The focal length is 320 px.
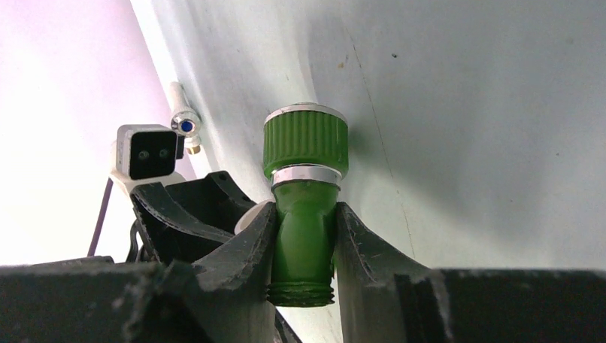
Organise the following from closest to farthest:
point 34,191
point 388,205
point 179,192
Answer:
point 388,205 → point 179,192 → point 34,191

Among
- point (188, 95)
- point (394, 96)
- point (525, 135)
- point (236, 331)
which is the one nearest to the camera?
point (236, 331)

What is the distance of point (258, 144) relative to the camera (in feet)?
0.902

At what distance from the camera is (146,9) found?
496 mm

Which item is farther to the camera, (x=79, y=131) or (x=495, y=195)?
(x=79, y=131)

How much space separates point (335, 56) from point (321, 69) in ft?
0.048

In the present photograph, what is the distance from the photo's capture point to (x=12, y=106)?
0.609 meters

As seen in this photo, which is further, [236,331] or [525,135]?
[525,135]

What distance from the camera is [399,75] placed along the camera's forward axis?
113 millimetres

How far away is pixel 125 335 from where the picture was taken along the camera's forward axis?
3.2 centimetres

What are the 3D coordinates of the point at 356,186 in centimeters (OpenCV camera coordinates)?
(2.7, 0.8, 16.5)

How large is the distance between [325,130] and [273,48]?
0.279ft

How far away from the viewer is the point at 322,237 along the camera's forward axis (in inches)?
4.62

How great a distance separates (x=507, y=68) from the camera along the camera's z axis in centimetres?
8.1

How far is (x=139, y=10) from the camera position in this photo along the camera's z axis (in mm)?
566

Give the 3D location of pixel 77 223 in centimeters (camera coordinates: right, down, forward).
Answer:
(-48.5, 11.3, 70.0)

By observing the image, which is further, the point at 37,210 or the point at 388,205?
the point at 37,210

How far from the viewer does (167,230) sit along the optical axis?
0.761 ft

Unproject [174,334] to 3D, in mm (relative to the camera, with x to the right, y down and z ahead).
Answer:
(-17, 21, 42)

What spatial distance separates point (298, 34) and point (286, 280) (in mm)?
115

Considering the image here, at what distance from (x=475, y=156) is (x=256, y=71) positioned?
162mm

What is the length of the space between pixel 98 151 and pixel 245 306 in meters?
0.756

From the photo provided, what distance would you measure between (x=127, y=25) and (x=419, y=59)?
74.2 cm
